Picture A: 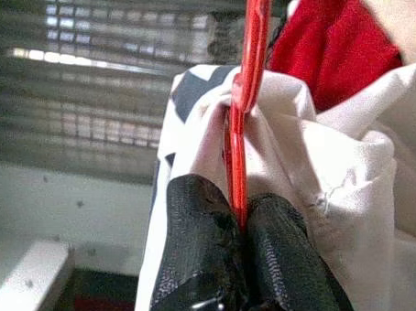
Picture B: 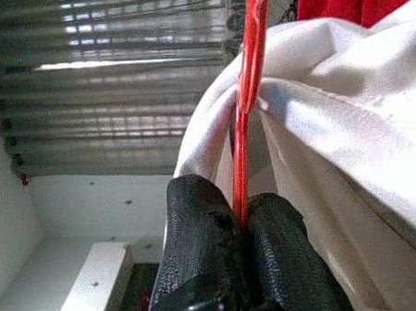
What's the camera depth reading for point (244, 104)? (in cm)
It's about 9.0 cm away.
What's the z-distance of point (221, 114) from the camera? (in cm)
10.5 cm.
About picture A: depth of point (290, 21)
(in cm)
Its depth is about 35.0 cm.
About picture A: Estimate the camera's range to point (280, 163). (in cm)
I'd say 10.8 cm.
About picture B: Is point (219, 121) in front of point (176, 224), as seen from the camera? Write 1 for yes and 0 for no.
0
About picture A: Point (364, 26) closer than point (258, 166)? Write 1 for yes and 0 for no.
0
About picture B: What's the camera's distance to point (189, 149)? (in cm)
The depth is 10.6 cm.
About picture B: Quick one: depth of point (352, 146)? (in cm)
I'd say 9.7 cm.
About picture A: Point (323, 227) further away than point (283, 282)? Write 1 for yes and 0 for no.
1
